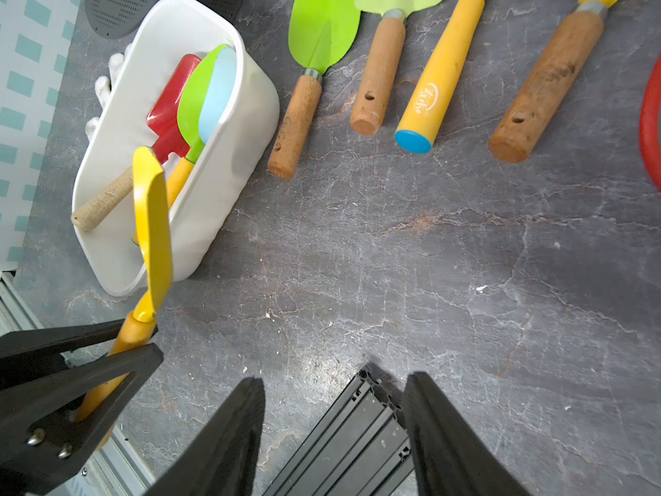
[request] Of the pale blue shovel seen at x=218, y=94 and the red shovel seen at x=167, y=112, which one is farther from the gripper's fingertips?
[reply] red shovel
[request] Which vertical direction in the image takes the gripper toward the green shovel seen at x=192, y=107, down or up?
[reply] up
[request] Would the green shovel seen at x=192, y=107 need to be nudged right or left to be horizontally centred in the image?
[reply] right
